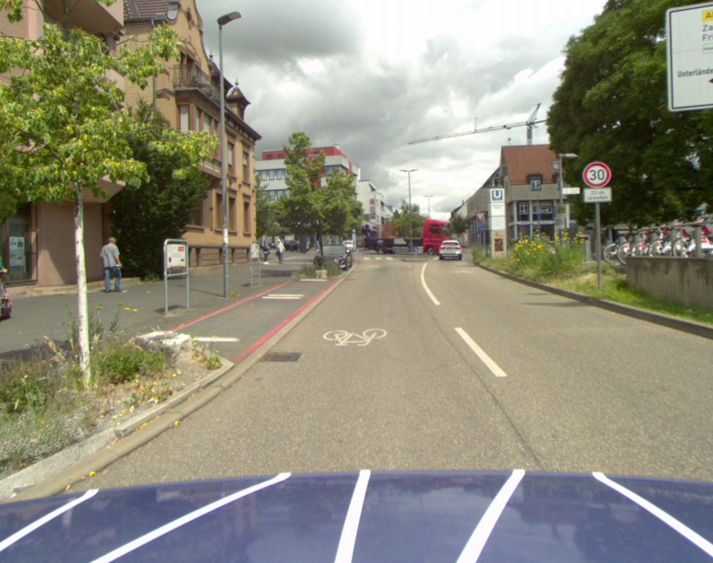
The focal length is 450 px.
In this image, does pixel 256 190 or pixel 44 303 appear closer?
pixel 44 303

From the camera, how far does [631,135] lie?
21.3 metres

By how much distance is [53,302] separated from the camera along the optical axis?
503 inches

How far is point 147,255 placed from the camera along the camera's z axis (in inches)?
695

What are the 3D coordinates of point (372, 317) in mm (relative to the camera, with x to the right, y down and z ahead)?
(363, 766, 10255)

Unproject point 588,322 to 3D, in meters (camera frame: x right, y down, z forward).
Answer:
(4.37, 0.75, 8.54)

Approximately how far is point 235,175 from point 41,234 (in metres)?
15.1

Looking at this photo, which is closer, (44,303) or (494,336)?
(494,336)

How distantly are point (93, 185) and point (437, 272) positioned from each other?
66.4 ft

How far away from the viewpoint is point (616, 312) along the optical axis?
8.55 meters

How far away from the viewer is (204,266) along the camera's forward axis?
2313 cm

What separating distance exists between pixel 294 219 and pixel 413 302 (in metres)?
9.23

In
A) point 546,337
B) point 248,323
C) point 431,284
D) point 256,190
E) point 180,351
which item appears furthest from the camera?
point 256,190

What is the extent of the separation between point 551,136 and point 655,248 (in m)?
23.3

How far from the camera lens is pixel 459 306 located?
1162 cm

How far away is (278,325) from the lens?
9.45 meters

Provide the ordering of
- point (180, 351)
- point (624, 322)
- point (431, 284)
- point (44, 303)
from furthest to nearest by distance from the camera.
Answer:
point (431, 284)
point (44, 303)
point (624, 322)
point (180, 351)

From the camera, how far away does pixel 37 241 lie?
13.8 metres

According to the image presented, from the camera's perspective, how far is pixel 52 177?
4167 millimetres

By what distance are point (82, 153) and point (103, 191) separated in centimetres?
39

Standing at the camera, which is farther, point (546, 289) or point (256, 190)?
point (256, 190)

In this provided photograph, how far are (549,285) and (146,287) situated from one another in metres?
13.7

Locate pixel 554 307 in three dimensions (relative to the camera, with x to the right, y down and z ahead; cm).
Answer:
(460, 57, 1048)
